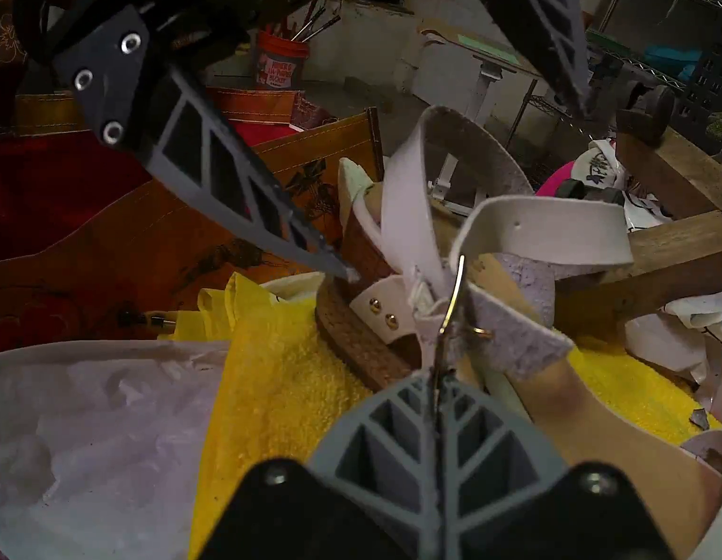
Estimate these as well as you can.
The straight-line distance between the small gold buckle located at (453, 303) and the point at (677, 392) is 208 mm.
In this image, the depth of the small gold buckle located at (453, 303) is roughly 121 mm.
A string stretched from the point at (315, 32) to the point at (127, 129) would measure 2937 mm.
Between the point at (77, 299) and the point at (315, 32), the object deeper in the scene is the point at (315, 32).
